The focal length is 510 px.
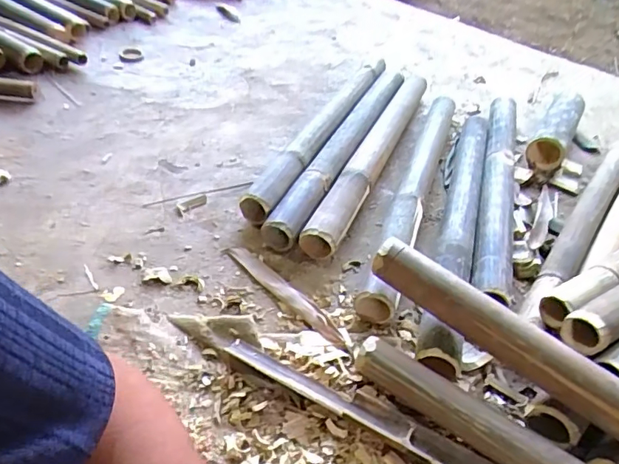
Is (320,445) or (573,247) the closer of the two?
(320,445)

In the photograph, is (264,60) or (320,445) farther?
(264,60)

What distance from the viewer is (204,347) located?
62.2cm

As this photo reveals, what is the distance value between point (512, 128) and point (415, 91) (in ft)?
0.74

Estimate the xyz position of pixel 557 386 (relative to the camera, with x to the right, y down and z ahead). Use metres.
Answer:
(0.259, 0.161, 0.528)

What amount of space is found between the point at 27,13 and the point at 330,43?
74.0cm

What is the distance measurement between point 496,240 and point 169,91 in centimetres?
72.8

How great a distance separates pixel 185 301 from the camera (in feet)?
2.24

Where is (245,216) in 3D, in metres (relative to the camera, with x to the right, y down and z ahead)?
(-0.101, -0.024, 0.797)

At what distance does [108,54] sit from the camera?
114.1 cm

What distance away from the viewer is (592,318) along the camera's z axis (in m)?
0.55

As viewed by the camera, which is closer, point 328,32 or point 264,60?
point 264,60

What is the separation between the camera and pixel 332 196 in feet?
2.58

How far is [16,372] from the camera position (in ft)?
0.62

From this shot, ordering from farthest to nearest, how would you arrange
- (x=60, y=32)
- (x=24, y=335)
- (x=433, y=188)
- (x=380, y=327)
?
(x=60, y=32) → (x=433, y=188) → (x=380, y=327) → (x=24, y=335)

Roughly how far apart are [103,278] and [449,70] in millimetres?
992

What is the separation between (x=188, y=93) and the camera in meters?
1.08

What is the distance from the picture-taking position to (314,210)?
779 mm

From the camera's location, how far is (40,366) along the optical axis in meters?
0.20

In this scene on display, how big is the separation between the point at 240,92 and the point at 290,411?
741mm

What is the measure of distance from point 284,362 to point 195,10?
1.05 m

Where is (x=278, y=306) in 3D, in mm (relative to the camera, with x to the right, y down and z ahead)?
(-43, 102, 686)

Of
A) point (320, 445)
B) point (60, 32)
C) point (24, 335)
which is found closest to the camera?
point (24, 335)
